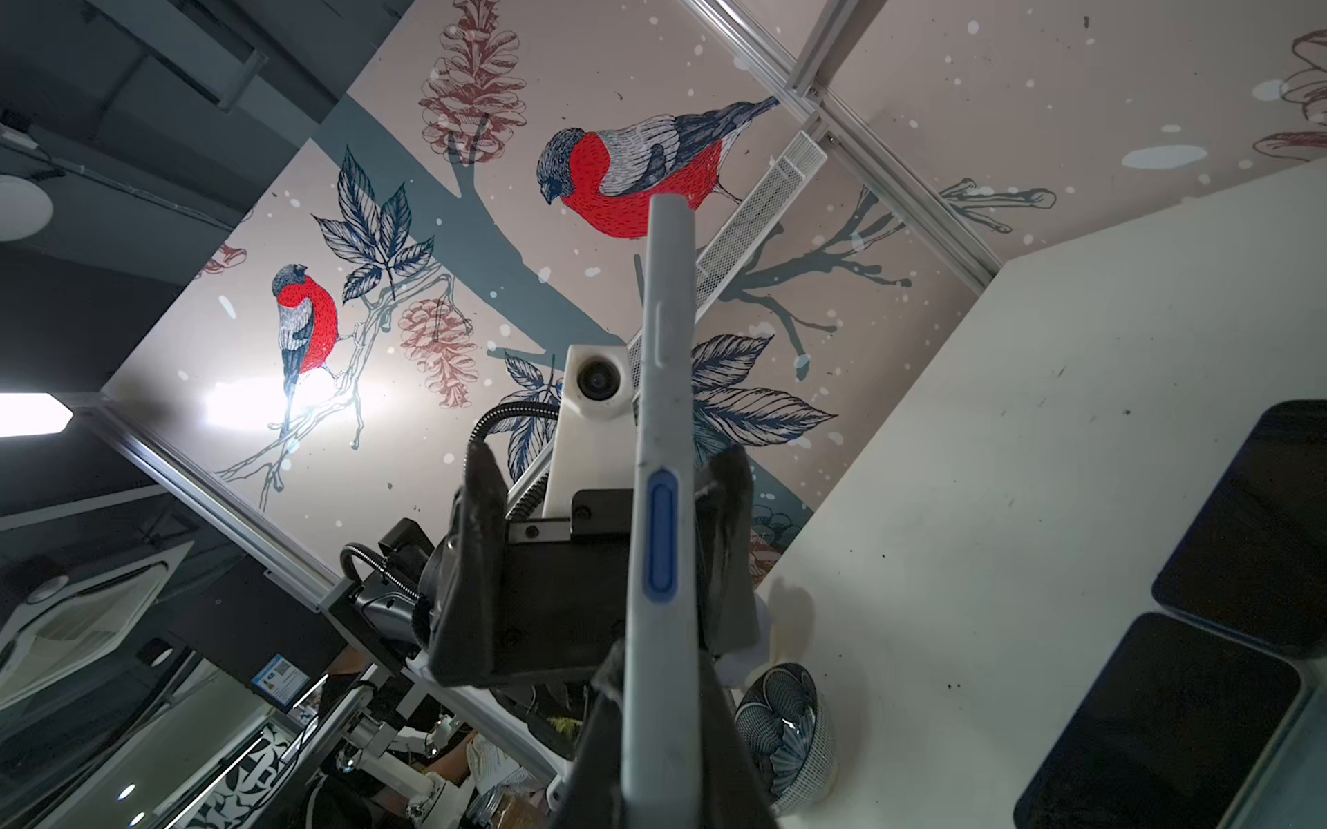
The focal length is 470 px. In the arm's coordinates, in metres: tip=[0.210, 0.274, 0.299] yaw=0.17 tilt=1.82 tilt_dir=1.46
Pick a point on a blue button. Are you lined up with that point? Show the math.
Blue button: at (662, 537)
Going straight down, the gripper lands: below the picture
Offset right in the picture ≈ 0.023 m
Offset up in the picture ≈ -0.012 m (measured in the arm's xy plane; from this camera angle, the point appears above the landing spot)
Picture right, in the arm's axes = (cos(yaw), sin(yaw)) = (cos(0.17), sin(0.17)) = (0.986, 0.169)
Picture up, in the arm's axes = (-sin(yaw), cos(yaw)) = (-0.169, 0.986)
Move = offset right · picture right + offset up · picture up = 0.023 · (0.986, 0.169) + (-0.012) · (-0.169, 0.986) = (0.025, -0.008) m
Target = tip + move = (0.210, 0.274) + (0.025, -0.008) = (0.235, 0.266) m
Length of the move = √(0.025² + (-0.008)²) = 0.026 m
Lined up (within 0.02 m)? 0.026 ≥ 0.02, so no
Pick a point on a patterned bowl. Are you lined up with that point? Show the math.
Patterned bowl: at (786, 724)
Going straight down, the gripper lands: below the picture
Offset right in the picture ≈ -0.108 m
Offset up in the picture ≈ 0.319 m
Picture right, in the arm's axes = (cos(yaw), sin(yaw)) = (cos(0.17), sin(0.17)) = (0.986, 0.169)
Picture up, in the arm's axes = (-sin(yaw), cos(yaw)) = (-0.169, 0.986)
Move = offset right · picture right + offset up · picture up = -0.108 · (0.986, 0.169) + 0.319 · (-0.169, 0.986) = (-0.160, 0.296) m
Target = tip + move = (0.210, 0.274) + (-0.160, 0.296) = (0.050, 0.570) m
Length of the move = √((-0.160)² + 0.296²) = 0.336 m
Lined up (within 0.02 m)? 0.336 ≥ 0.02, so no
